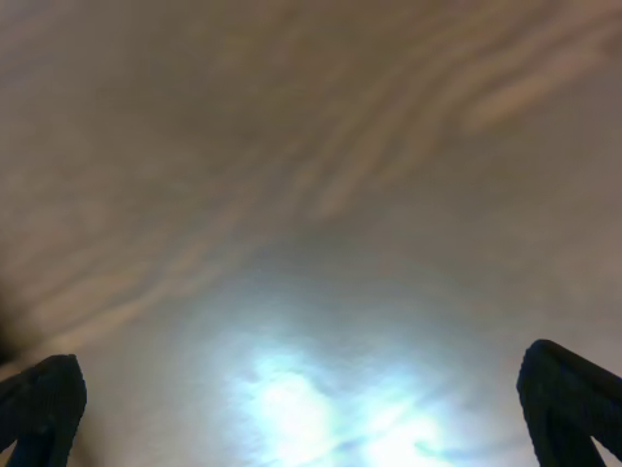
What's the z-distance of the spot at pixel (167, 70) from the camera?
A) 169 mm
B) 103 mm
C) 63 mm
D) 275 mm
D
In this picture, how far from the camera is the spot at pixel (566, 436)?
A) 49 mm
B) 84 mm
B
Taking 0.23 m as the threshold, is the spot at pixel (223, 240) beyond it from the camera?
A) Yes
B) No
A
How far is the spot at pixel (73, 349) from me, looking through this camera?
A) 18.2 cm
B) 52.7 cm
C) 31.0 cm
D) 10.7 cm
C
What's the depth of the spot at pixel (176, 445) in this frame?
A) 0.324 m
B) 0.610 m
A
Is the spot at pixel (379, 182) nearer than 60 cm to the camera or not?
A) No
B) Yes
B
